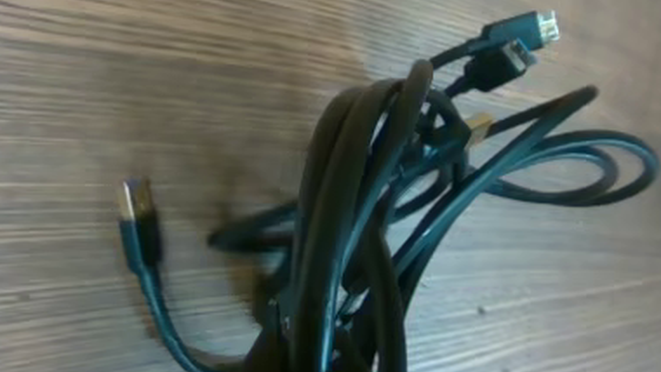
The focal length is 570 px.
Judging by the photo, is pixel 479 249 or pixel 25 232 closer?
pixel 25 232

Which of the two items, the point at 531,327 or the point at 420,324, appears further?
the point at 531,327

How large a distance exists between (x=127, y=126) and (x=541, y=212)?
265 millimetres

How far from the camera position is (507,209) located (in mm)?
337

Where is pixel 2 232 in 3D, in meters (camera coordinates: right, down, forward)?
(-0.104, 0.015, 0.175)

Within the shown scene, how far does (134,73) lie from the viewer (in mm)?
191

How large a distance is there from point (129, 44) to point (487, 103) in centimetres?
19.6

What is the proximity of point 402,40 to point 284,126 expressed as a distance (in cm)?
7.5

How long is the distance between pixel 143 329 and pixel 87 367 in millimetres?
22

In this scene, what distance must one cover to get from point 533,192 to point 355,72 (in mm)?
155

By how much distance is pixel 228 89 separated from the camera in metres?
0.213

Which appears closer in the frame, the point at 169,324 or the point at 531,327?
the point at 169,324

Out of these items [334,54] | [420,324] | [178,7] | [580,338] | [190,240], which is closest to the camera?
[178,7]

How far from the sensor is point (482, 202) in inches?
12.65

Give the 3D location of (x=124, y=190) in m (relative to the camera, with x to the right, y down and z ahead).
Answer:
(-0.073, 0.001, 0.196)

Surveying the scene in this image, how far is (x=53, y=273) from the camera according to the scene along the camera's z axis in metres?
0.187

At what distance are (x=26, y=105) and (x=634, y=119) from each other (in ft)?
1.303

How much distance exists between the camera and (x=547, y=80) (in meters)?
0.339

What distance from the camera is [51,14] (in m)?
0.171

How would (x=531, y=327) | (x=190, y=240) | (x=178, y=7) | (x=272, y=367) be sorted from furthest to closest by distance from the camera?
(x=531, y=327), (x=190, y=240), (x=178, y=7), (x=272, y=367)

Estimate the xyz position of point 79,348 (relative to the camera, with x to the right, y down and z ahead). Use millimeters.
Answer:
(-88, 57, 197)

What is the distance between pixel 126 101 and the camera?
0.626ft

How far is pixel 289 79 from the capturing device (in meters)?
0.229
